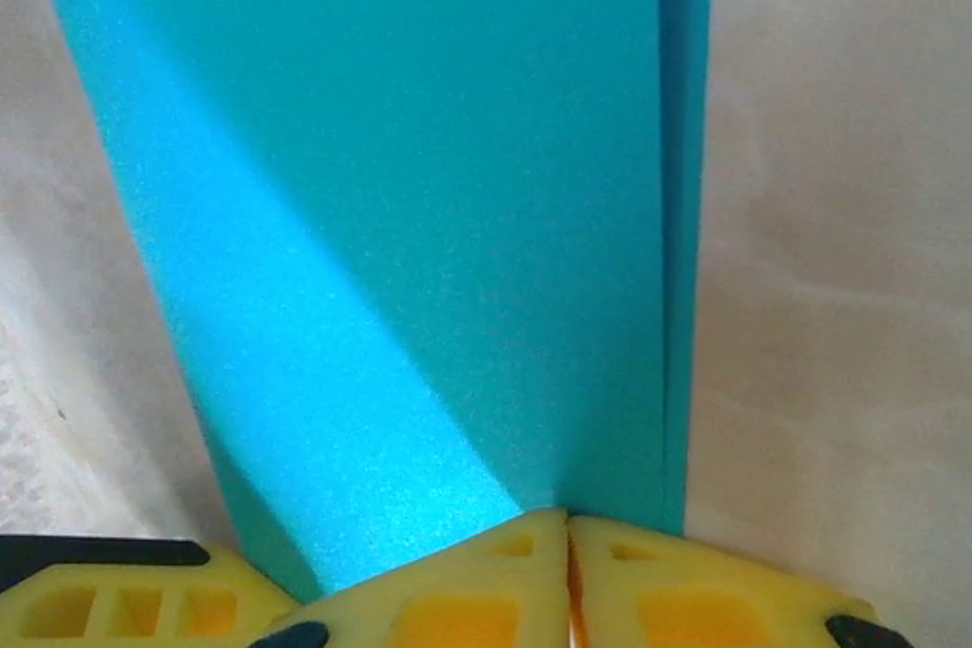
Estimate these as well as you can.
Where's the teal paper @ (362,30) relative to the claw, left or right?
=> left
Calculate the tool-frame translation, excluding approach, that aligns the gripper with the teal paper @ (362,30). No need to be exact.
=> left: 2 cm, then up: 6 cm
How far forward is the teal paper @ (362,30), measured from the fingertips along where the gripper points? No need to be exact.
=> 1 cm
